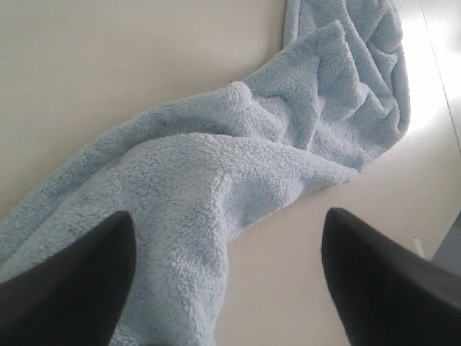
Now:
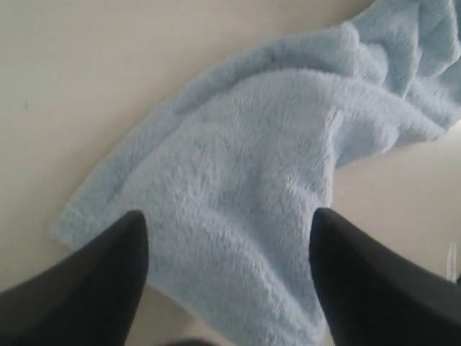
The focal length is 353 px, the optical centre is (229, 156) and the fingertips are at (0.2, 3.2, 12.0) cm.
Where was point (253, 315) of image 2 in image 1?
out of view
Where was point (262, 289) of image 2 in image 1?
out of view
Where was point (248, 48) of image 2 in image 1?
[136, 115]
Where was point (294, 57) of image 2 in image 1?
[186, 120]
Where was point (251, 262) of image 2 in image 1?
out of view
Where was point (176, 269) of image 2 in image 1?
out of view
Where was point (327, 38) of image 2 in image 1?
[215, 99]
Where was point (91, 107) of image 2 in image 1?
out of view
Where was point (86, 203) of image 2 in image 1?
out of view
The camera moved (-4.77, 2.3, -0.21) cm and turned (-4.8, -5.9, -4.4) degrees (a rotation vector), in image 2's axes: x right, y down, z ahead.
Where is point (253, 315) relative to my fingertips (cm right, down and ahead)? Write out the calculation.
In image 1: out of view, so can't triangulate
Estimated depth ≈ 18.3 cm
Right of the camera ≈ 1.3 cm
Down from the camera ≈ 8.1 cm
Offset = (right, down, depth) - fingertips = (1.3, 8.1, 18.3) - (0.2, 3.2, 12.0) = (1.1, 4.9, 6.3) cm
Would closing now pinch that exact spot? no
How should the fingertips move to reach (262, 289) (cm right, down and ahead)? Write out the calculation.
In image 1: out of view, so can't triangulate
Estimated depth ≈ 18.4 cm
Right of the camera = (x - centre x) × depth / focal length = (262 - 229) × 18.4 / 353 = 1.7 cm
Down from the camera = (y - centre y) × depth / focal length = (289 - 156) × 18.4 / 353 = 6.9 cm
Offset = (right, down, depth) - fingertips = (1.7, 6.9, 18.4) - (0.2, 3.2, 12.0) = (1.5, 3.7, 6.4) cm
Would closing now pinch that exact spot? no
